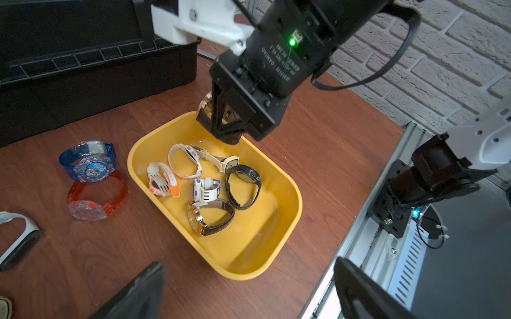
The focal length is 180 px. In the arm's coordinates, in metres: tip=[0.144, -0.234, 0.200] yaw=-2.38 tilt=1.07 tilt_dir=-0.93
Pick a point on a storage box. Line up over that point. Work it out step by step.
Storage box: at (242, 249)
Where the gripper would land: (228, 276)
Offset right in the image ≈ 0.025 m
Offset up in the image ≈ 0.035 m
Image right, in the arm's axes = (cos(yaw), sin(yaw)) = (cos(-2.38), sin(-2.38)) = (-0.724, -0.690)
Image up, in the arm's axes = (-sin(yaw), cos(yaw)) = (0.690, -0.724)
Move = offset right × image right + offset up × image up = 0.025 × (-0.724, -0.690) + 0.035 × (0.690, -0.724) = (0.006, -0.043) m
Target = tip + move = (0.144, -0.234) + (0.006, -0.043) = (0.150, -0.277) m
Length of the move = √(0.006² + (-0.043)²) = 0.043 m
Lined up to begin with (within 0.02 m)? 0.043 ≥ 0.02, so no
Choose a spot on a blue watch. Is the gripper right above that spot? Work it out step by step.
Blue watch: at (94, 167)
Where the gripper would land: (228, 276)
Offset right in the image ≈ -0.192 m
Offset up in the image ≈ 0.121 m
Image right, in the arm's axes = (cos(yaw), sin(yaw)) = (cos(-2.38), sin(-2.38)) = (-0.724, -0.690)
Image up, in the arm's axes = (-sin(yaw), cos(yaw)) = (0.690, -0.724)
Move = offset right × image right + offset up × image up = -0.192 × (-0.724, -0.690) + 0.121 × (0.690, -0.724) = (0.222, 0.045) m
Target = tip + move = (0.144, -0.234) + (0.222, 0.045) = (0.366, -0.189) m
Length of the move = √(0.222² + 0.045²) = 0.227 m
Lined up (within 0.02 m)? 0.227 ≥ 0.02, so no
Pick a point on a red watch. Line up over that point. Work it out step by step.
Red watch: at (86, 209)
Where the gripper would land: (228, 276)
Offset right in the image ≈ -0.185 m
Offset up in the image ≈ 0.070 m
Image right, in the arm's axes = (cos(yaw), sin(yaw)) = (cos(-2.38), sin(-2.38)) = (-0.724, -0.690)
Image up, in the arm's axes = (-sin(yaw), cos(yaw)) = (0.690, -0.724)
Move = offset right × image right + offset up × image up = -0.185 × (-0.724, -0.690) + 0.070 × (0.690, -0.724) = (0.182, 0.077) m
Target = tip + move = (0.144, -0.234) + (0.182, 0.077) = (0.326, -0.157) m
Length of the move = √(0.182² + 0.077²) = 0.198 m
Lined up to begin with (within 0.02 m)? 0.198 ≥ 0.02, so no
